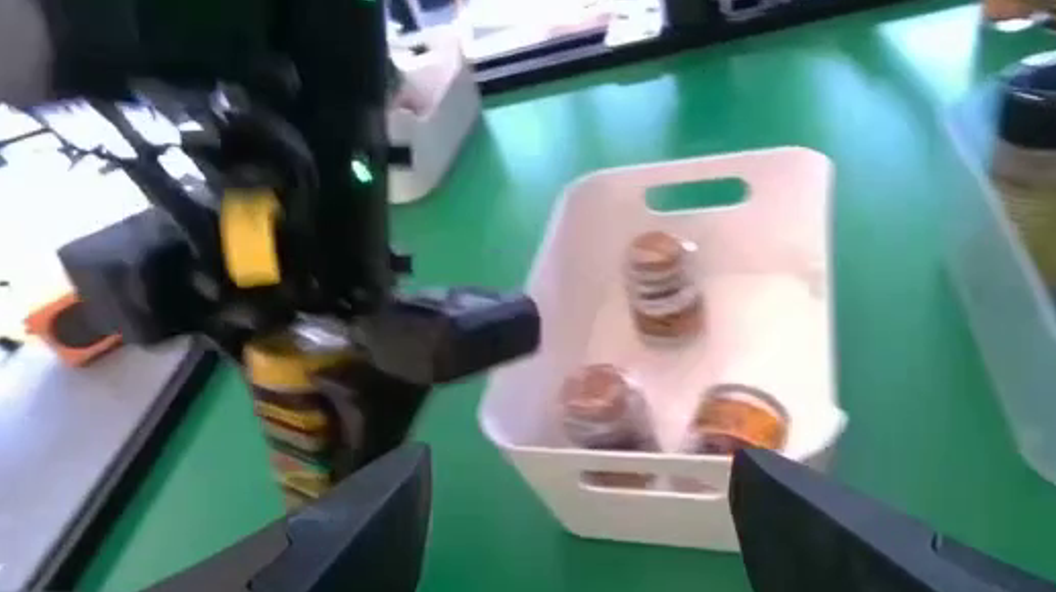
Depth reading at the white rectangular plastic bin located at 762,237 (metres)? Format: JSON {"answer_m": 0.373}
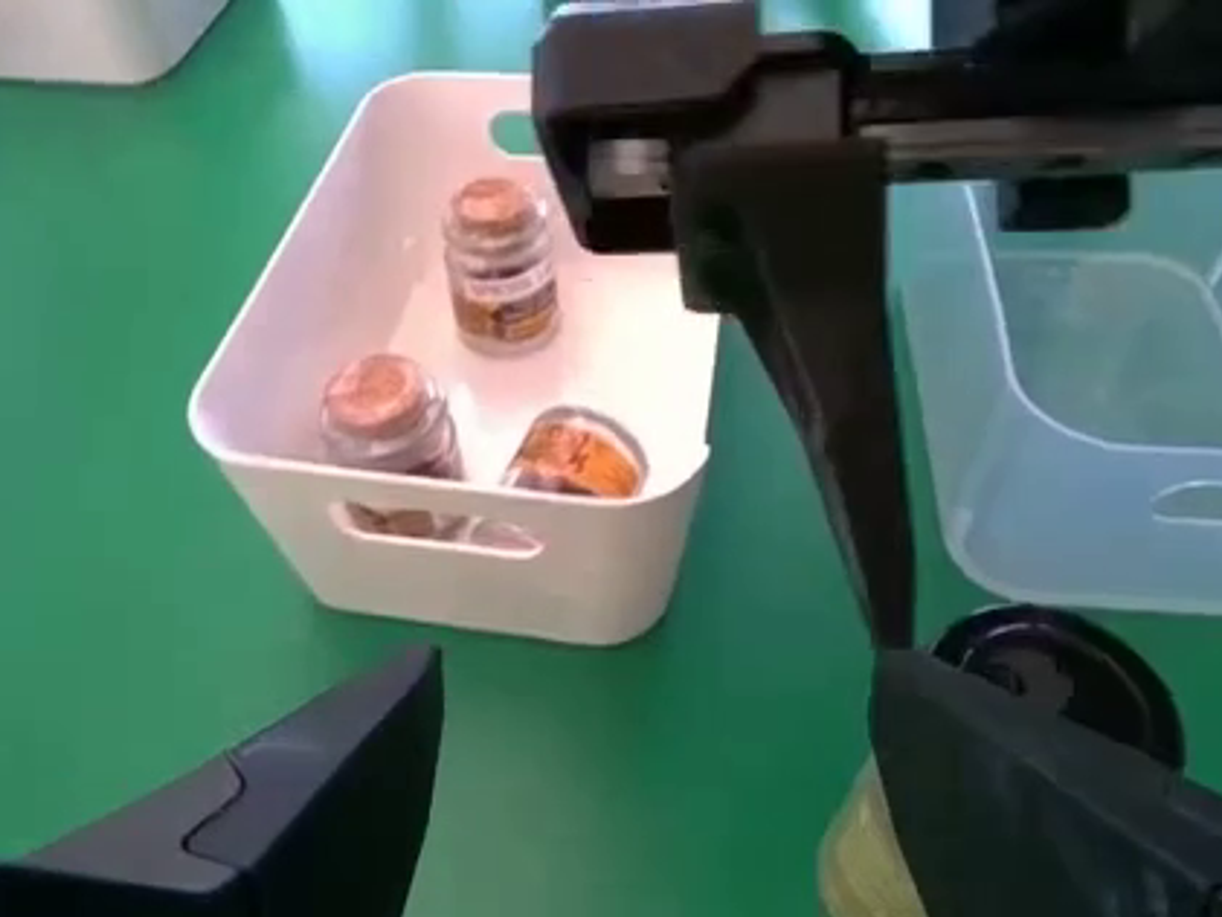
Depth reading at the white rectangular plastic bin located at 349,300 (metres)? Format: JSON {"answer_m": 0.334}
